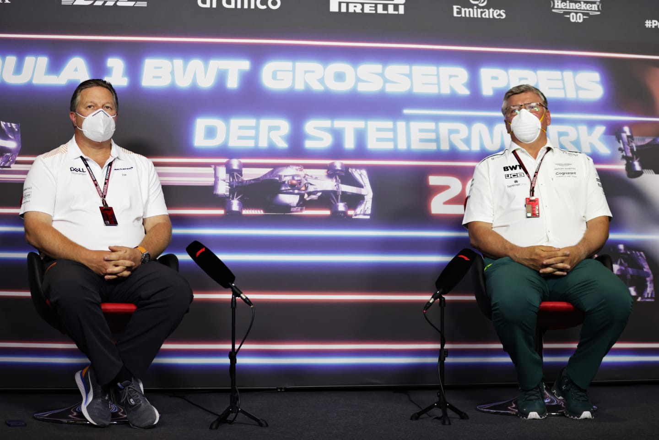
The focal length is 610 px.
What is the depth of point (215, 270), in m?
2.58
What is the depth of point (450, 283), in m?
2.62
